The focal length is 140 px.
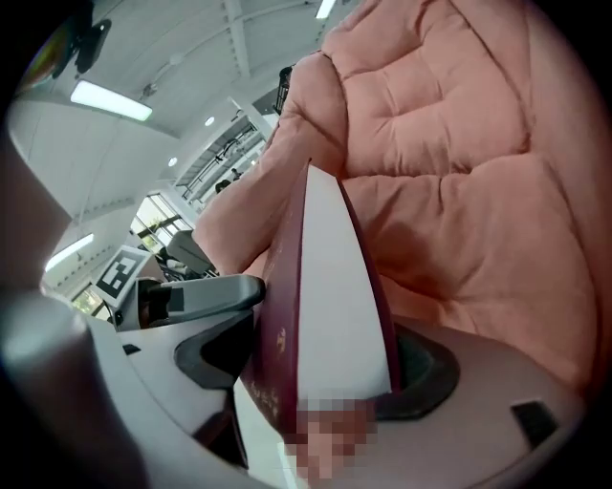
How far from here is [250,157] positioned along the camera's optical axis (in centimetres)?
251.3

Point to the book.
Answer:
(336, 296)

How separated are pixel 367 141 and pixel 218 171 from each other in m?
3.027

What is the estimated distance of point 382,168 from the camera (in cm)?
24.0

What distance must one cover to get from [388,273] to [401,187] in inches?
5.36

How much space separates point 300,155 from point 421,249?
0.898 ft

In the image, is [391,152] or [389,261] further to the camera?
[391,152]

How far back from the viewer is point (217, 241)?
24.7cm

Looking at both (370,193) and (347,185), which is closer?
(370,193)

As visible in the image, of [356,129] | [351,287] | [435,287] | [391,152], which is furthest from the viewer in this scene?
[356,129]

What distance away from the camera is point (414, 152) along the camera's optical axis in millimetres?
186

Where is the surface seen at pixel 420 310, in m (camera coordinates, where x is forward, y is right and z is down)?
(0.131, 0.127, 0.077)

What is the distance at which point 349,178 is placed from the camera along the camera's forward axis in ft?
1.006

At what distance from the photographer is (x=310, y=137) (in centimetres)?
28.3

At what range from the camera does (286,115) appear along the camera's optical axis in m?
0.304

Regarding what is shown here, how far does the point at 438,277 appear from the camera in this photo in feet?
0.432

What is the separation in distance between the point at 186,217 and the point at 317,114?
3.440m

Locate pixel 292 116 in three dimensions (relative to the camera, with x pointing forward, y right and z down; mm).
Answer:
(296, -40, -319)
